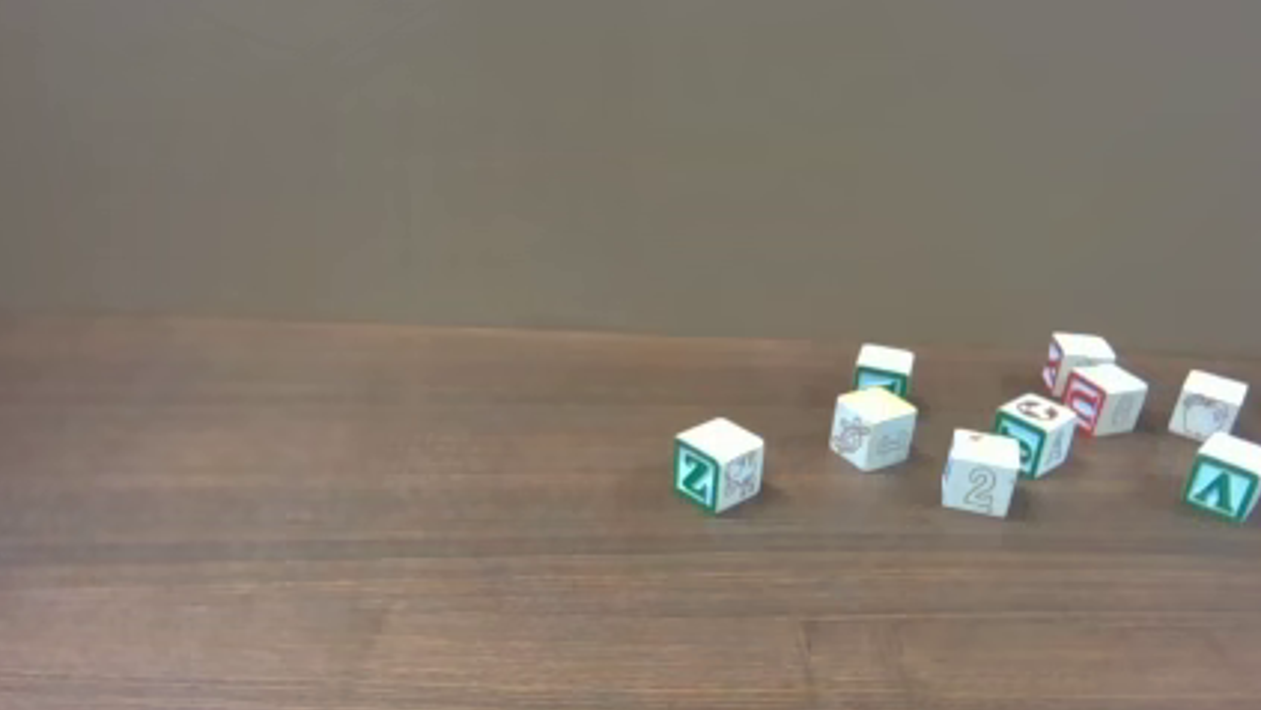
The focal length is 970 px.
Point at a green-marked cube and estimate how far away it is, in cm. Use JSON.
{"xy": [1235, 463], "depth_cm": 46.2}
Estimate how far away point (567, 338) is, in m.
0.617
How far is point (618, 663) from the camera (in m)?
0.359
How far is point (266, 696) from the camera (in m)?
0.334
